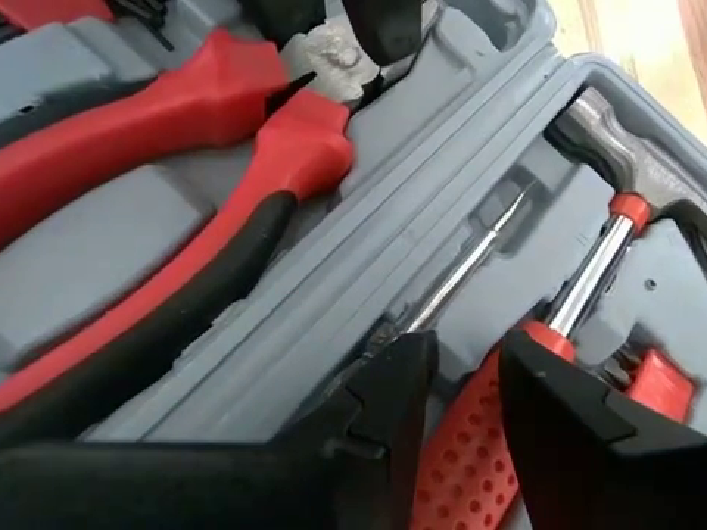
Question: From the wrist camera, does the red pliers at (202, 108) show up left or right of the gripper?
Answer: Confirmed: left.

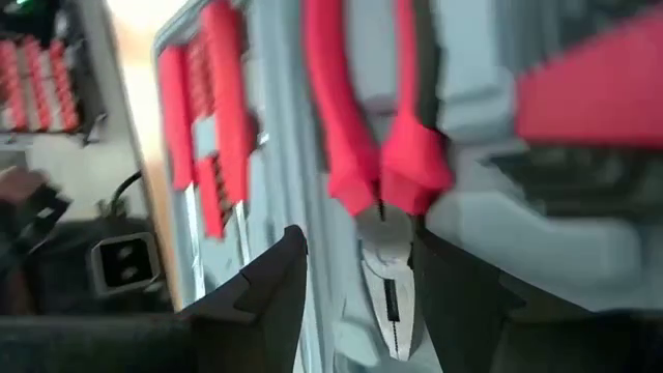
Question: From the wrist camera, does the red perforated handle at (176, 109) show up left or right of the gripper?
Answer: Confirmed: left.

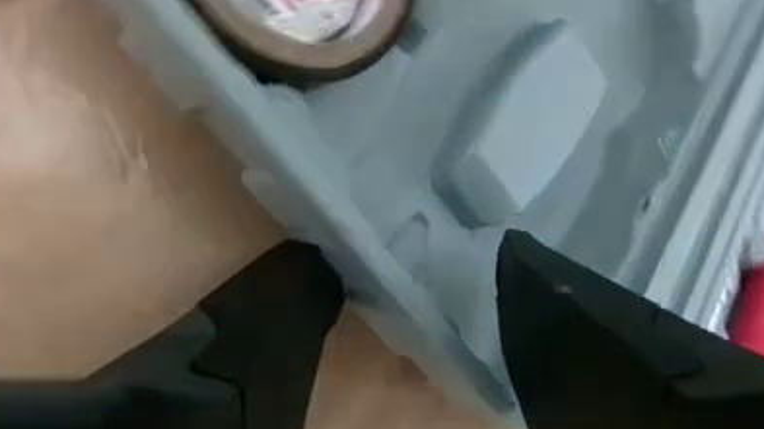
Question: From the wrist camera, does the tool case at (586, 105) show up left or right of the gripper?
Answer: Confirmed: right.

